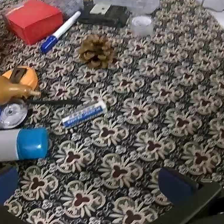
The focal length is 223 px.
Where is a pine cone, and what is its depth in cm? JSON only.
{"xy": [96, 54], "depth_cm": 30.6}
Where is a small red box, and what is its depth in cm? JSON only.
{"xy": [35, 19], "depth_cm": 37.1}
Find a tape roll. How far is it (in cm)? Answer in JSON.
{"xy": [142, 24], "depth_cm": 35.3}
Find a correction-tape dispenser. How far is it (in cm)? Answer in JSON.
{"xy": [2, 115], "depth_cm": 28.1}
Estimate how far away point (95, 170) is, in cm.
23.0
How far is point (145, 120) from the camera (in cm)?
25.8
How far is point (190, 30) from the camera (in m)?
0.355
